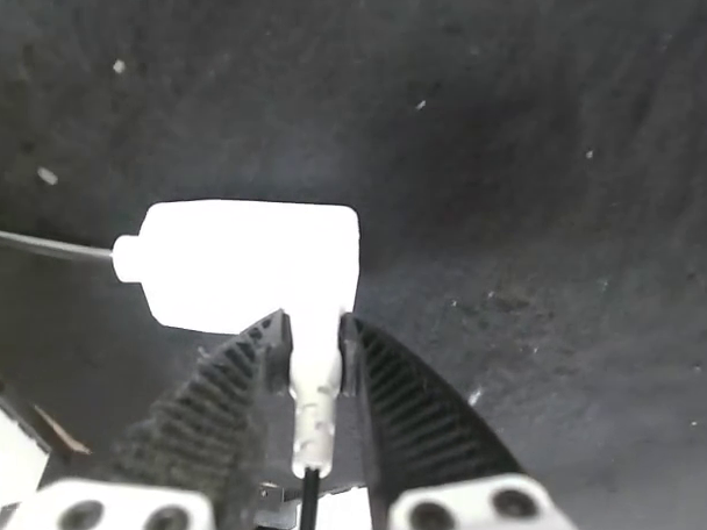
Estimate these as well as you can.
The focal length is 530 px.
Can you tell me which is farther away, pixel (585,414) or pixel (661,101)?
pixel (585,414)
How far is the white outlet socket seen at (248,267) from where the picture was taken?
about 12.6 centimetres
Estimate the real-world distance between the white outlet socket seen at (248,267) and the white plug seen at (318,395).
about 3.4 centimetres
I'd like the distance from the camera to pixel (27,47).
about 9.6 centimetres
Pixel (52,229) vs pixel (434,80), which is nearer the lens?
pixel (434,80)
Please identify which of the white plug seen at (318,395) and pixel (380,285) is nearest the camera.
the white plug seen at (318,395)
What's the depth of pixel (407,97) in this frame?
about 10.5 centimetres
